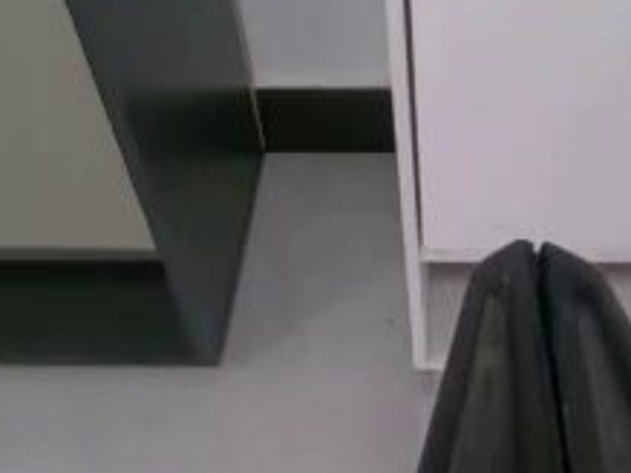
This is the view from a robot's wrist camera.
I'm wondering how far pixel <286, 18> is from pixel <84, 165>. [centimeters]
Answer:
around 30.5 centimeters
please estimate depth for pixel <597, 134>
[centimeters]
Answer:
around 60.1 centimeters
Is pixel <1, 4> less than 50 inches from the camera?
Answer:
yes
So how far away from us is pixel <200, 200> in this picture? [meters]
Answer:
around 0.779 meters
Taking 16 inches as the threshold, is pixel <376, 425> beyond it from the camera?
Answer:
yes
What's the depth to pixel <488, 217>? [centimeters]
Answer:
around 66.9 centimeters
